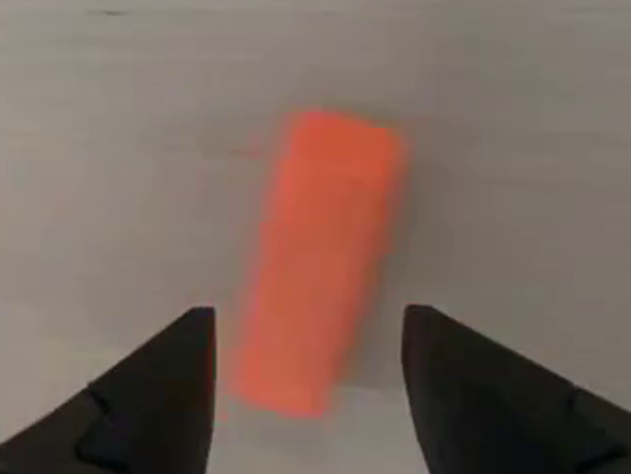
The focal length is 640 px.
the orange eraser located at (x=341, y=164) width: 23 millimetres
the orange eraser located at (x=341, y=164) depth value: 119 millimetres
